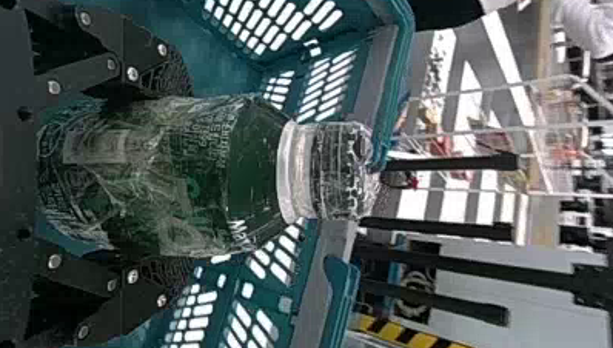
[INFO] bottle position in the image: (193, 179)
